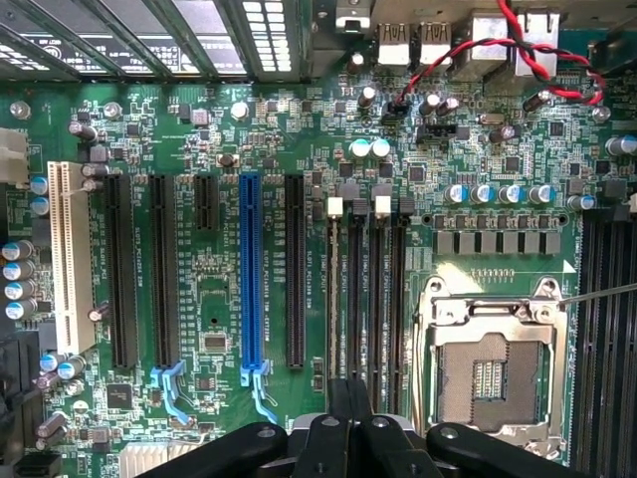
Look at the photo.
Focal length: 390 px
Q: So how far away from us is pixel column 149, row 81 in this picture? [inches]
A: roughly 7.1 in
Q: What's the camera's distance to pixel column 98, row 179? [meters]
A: roughly 0.179 m
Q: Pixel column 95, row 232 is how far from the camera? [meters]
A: roughly 0.185 m
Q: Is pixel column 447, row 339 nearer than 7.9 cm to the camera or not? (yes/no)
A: no
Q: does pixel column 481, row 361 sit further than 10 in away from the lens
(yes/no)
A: no
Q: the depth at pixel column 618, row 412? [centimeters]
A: roughly 19.6 cm
